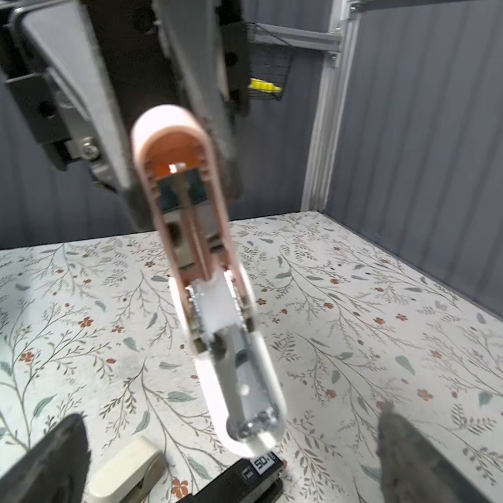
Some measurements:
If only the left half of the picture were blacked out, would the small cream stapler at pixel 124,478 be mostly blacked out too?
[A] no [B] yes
B
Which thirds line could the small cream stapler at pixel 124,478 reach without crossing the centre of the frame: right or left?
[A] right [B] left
B
